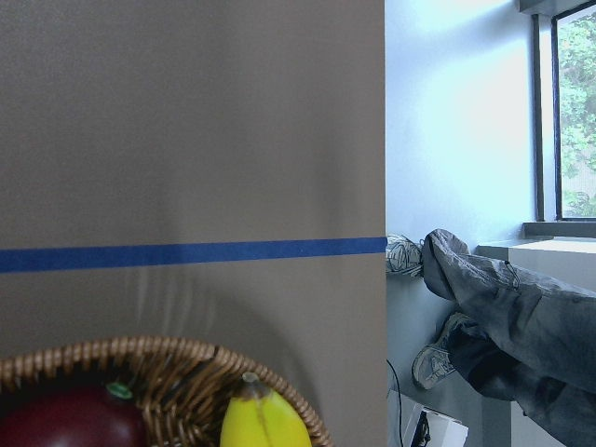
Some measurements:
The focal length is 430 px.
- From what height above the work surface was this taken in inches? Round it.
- 9 in
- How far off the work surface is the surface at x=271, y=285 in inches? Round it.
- 0 in
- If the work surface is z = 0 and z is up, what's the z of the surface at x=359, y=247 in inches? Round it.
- 0 in
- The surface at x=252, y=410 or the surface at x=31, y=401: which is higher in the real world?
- The surface at x=252, y=410
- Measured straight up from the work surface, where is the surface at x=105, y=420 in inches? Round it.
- 2 in
